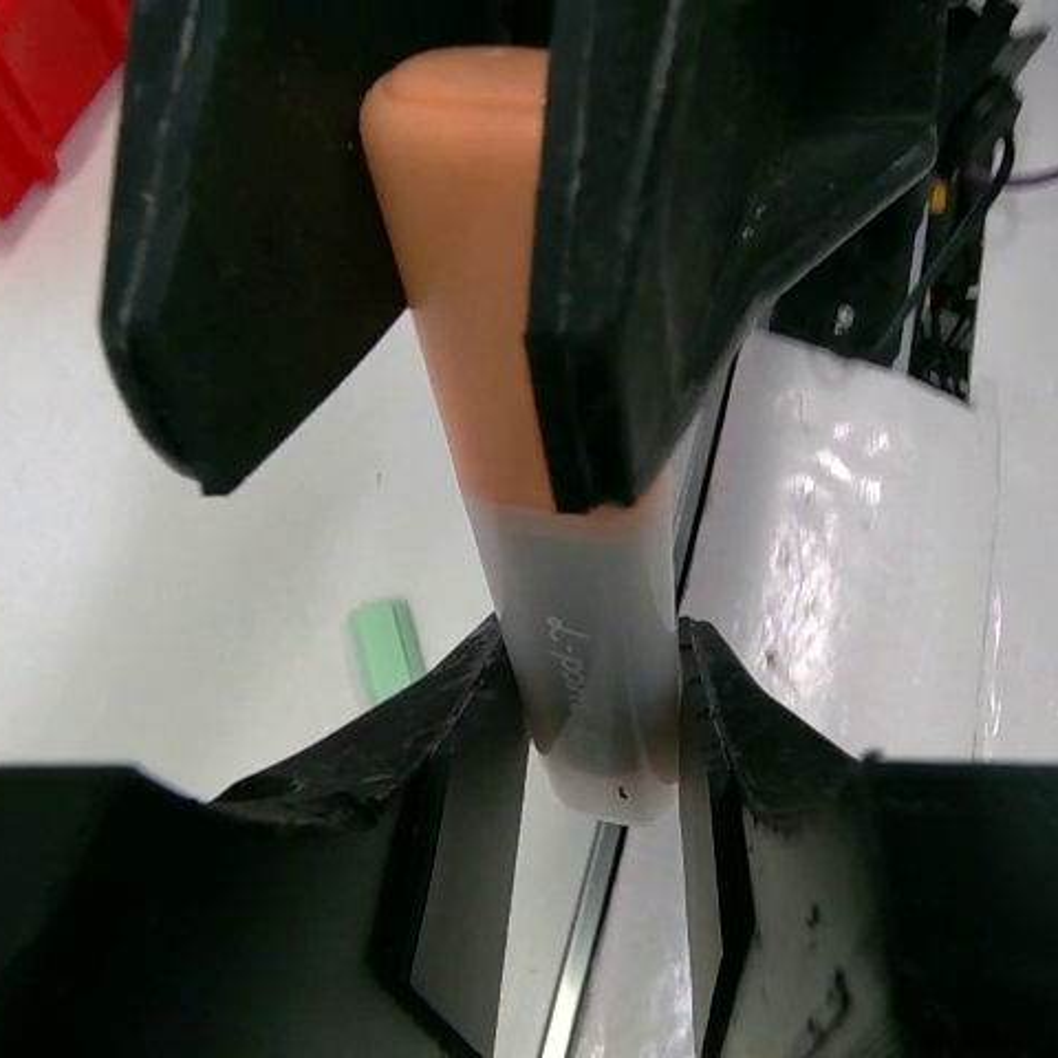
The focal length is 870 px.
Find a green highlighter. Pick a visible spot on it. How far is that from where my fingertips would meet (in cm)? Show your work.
Where the fingertips would meet: at (603, 634), depth ≈ 14.9 cm
Green highlighter: at (382, 627), depth ≈ 36.9 cm
Ahead = object depth - fingertip depth = 36.9 - 14.9 = 22.0 cm
Right of the fingertips ≈ -10.3 cm
Down from the fingertips ≈ 2.2 cm
Straight-line distance = sqrt(ahead^2 + right^2 + down^2) = sqrt(22.0^2 + (-10.3)^2 + 2.2^2) = 24.4 cm
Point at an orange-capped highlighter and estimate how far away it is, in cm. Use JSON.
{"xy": [583, 583], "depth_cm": 10.8}
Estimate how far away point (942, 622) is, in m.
0.412
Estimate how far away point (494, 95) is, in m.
0.067
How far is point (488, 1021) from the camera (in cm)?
11.1
